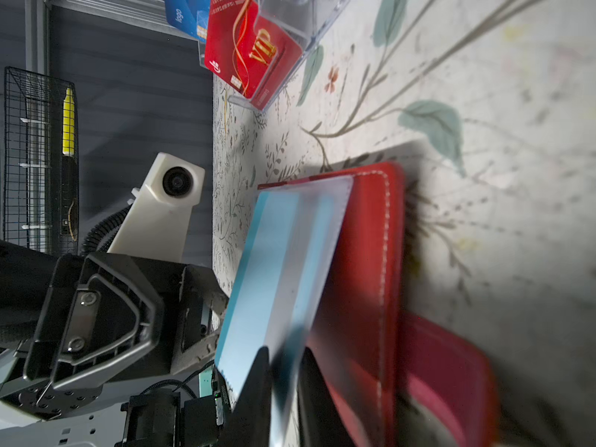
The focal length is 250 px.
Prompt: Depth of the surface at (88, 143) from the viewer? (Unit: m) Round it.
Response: Its depth is about 0.56 meters.

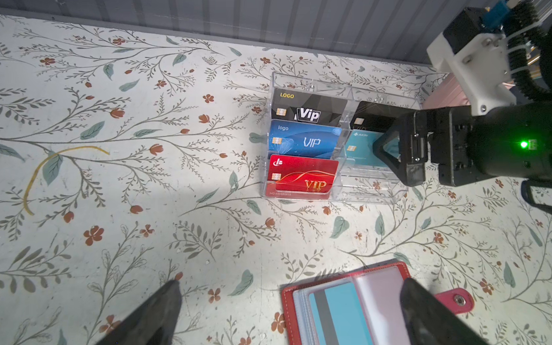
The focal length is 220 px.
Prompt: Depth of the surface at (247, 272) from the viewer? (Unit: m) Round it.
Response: Its depth is about 0.24 meters.

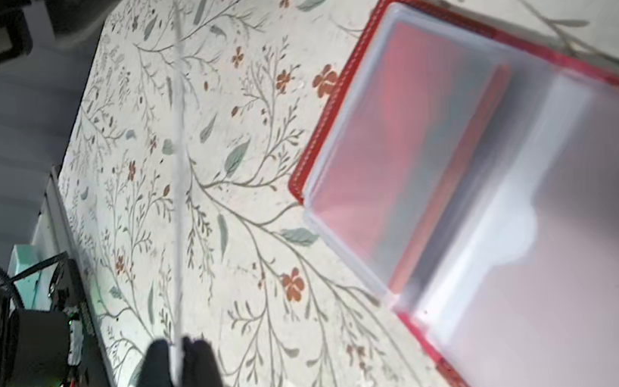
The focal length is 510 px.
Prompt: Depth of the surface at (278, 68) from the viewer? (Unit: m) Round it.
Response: Its depth is about 0.30 meters.

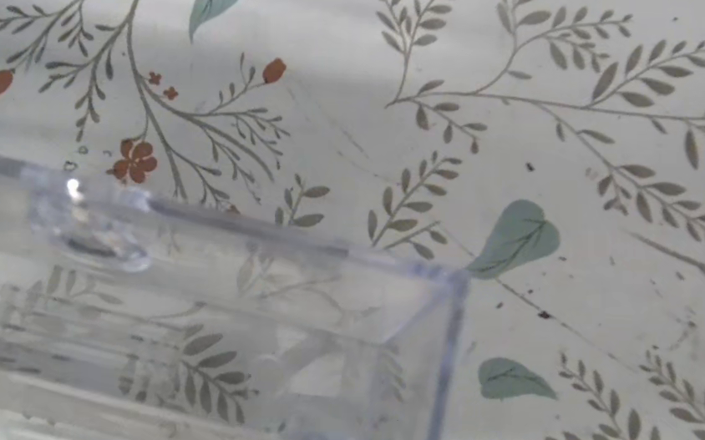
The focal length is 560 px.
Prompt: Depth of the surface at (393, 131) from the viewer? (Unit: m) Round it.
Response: Its depth is about 0.18 meters.

